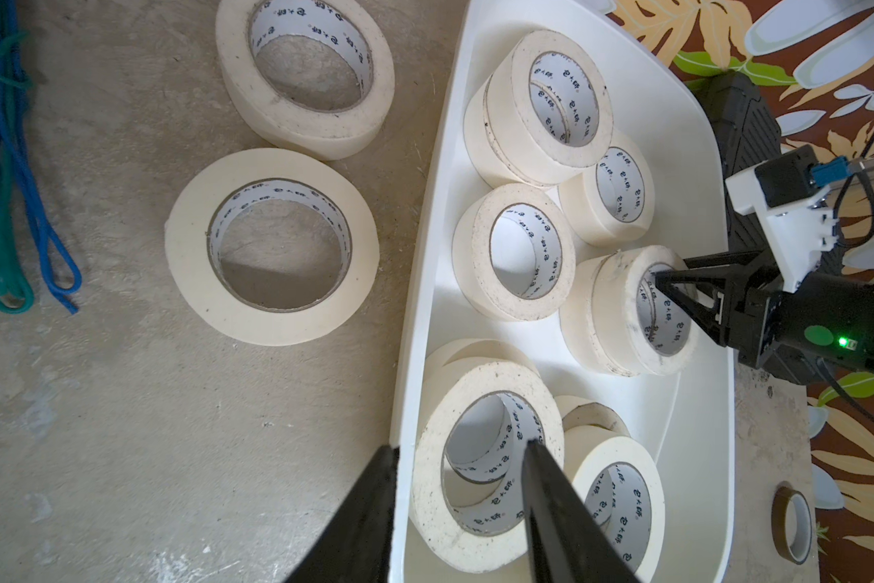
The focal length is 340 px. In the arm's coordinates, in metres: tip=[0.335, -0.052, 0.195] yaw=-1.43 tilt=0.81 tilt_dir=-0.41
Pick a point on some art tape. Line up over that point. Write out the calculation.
Art tape: at (518, 204)
Where the gripper would land: (346, 390)
Gap right in the image ~ 0.129 m
Gap up in the image ~ 0.144 m
Image right, in the arm's axes = (cos(yaw), sin(yaw)) = (cos(-1.43), sin(-1.43)) = (0.140, -0.990)
Image up, in the arm's axes = (-sin(yaw), cos(yaw)) = (0.990, 0.140)
Move = gap right * image right + gap up * image up = 0.129 * (0.140, -0.990) + 0.144 * (0.990, 0.140) = (0.161, -0.108) m
Goal = tip + move = (0.335, -0.052) + (0.161, -0.108) = (0.496, -0.160) m
Distance to move = sqrt(0.161**2 + (-0.108)**2) = 0.194 m
Lined up to begin with (within 0.02 m)? 0.194 >= 0.02, so no
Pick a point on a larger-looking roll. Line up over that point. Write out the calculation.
Larger-looking roll: at (518, 97)
Where the gripper would land: (346, 390)
Gap right in the image ~ 0.101 m
Gap up in the image ~ 0.209 m
Image right, in the arm's axes = (cos(yaw), sin(yaw)) = (cos(-1.43), sin(-1.43)) = (0.140, -0.990)
Image up, in the arm's axes = (-sin(yaw), cos(yaw)) = (0.990, 0.140)
Move = gap right * image right + gap up * image up = 0.101 * (0.140, -0.990) + 0.209 * (0.990, 0.140) = (0.221, -0.071) m
Goal = tip + move = (0.335, -0.052) + (0.221, -0.071) = (0.556, -0.123) m
Distance to move = sqrt(0.221**2 + (-0.071)**2) = 0.232 m
Lined up to begin with (within 0.02 m)? 0.232 >= 0.02, so no
